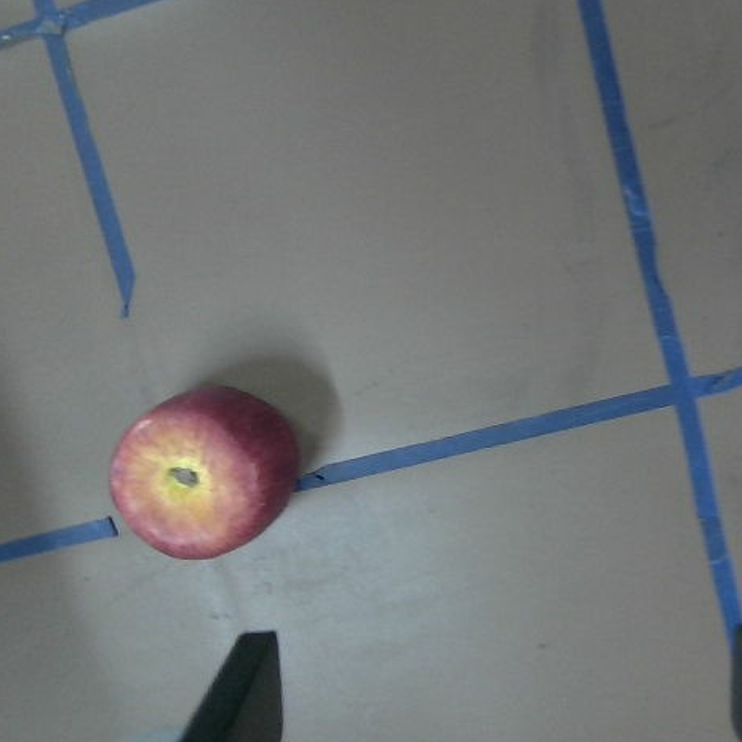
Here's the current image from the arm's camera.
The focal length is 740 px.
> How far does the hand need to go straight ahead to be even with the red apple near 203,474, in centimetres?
14.3
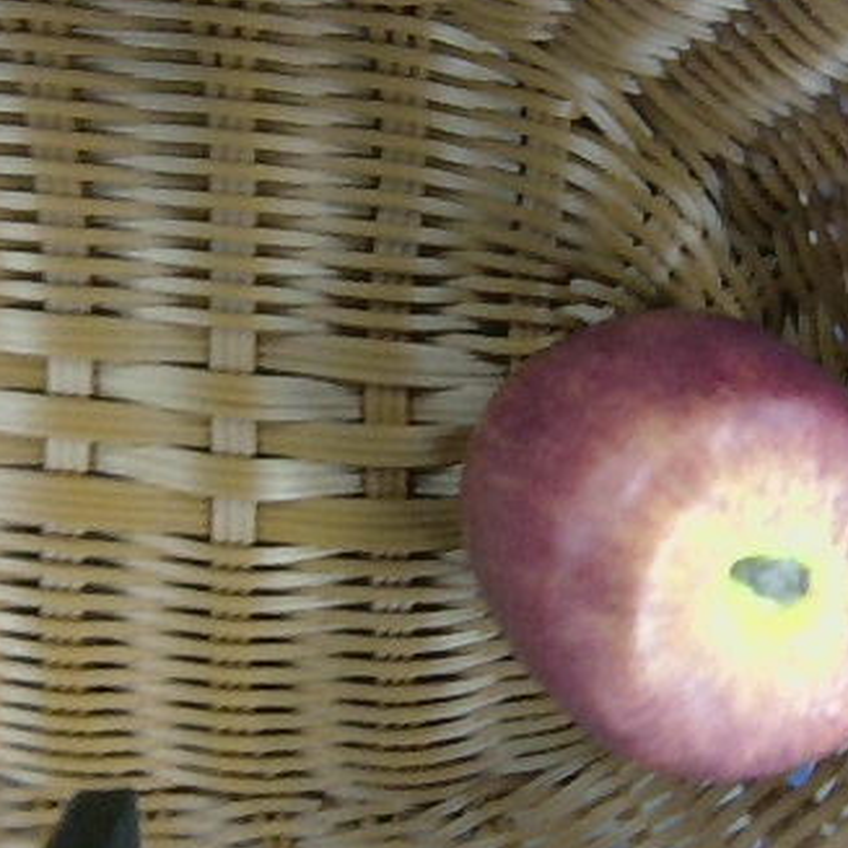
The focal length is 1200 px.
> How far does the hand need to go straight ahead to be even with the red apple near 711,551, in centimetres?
2.0
